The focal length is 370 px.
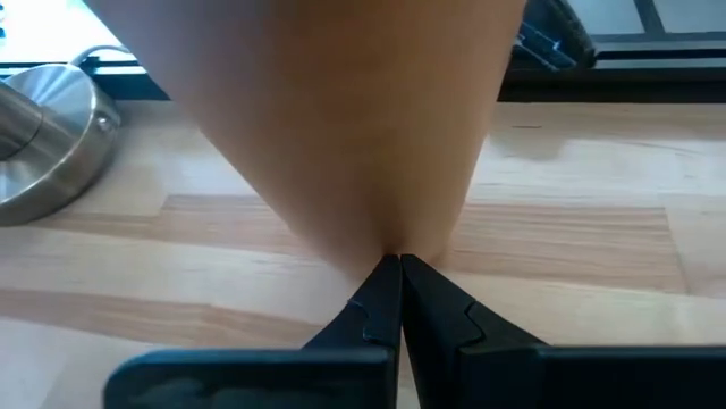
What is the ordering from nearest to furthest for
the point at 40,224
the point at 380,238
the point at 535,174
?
the point at 380,238 < the point at 535,174 < the point at 40,224

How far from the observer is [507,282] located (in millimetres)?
139

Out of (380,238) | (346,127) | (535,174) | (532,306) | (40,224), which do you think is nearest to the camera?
(346,127)

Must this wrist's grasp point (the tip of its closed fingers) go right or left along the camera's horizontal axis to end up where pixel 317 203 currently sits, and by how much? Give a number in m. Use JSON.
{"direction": "left", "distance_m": 0.023}

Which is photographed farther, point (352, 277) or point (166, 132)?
point (166, 132)

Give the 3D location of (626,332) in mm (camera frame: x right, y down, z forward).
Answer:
(87, 43, 124)

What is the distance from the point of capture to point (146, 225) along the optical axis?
0.18 meters

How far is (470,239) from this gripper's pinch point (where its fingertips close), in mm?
52

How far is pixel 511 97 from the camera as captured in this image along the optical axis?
0.19m

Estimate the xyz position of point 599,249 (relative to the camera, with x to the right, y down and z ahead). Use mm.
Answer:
(88, 17, 141)

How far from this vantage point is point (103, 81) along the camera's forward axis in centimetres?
22.7

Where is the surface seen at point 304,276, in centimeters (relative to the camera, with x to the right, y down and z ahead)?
(-2.7, 3.0, 15.3)

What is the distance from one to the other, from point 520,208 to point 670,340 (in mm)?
66

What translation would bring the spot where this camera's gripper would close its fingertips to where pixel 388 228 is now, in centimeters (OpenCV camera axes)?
(-0.6, -1.2, -1.4)

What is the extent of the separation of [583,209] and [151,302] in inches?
7.32

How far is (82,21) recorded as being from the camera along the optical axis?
31.5cm

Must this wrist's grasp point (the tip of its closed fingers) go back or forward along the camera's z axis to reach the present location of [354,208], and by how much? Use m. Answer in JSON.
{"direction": "back", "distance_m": 0.025}

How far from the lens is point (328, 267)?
6.05 inches

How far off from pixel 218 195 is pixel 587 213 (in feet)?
0.55

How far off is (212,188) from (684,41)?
0.24m

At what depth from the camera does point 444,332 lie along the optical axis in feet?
0.21

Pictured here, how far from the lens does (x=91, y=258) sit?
0.568ft

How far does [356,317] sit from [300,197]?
0.03 meters

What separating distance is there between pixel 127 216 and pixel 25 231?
56mm

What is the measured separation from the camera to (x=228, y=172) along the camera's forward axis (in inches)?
7.56

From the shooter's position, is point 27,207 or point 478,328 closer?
point 478,328

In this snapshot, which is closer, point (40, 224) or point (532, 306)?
point (532, 306)
